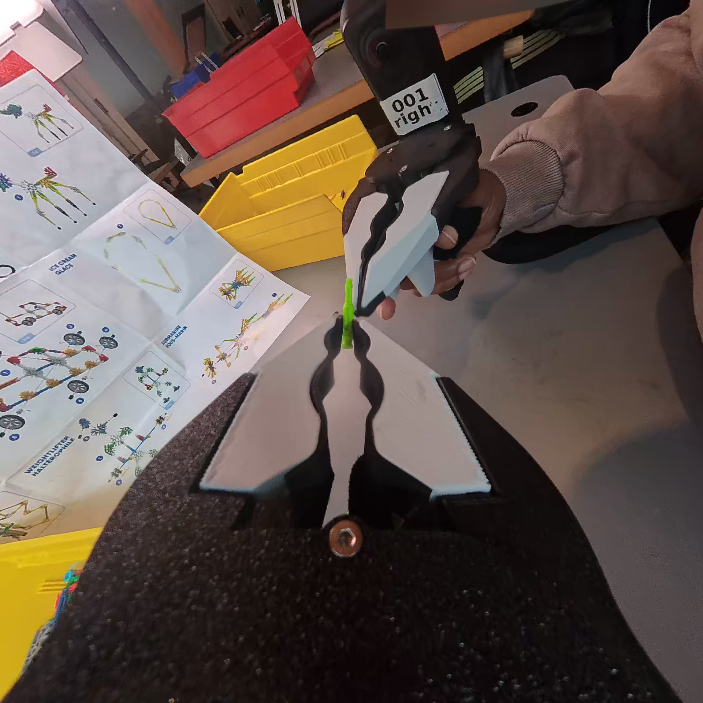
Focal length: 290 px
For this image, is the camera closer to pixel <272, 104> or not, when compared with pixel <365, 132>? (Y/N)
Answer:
N.
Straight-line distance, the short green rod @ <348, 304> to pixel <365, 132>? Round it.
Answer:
The distance is about 46 cm.
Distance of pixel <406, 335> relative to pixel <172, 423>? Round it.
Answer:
I get 32 cm.
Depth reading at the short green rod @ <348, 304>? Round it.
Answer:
15 cm or so.
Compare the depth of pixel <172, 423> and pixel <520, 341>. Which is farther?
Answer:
Probably pixel <172, 423>.
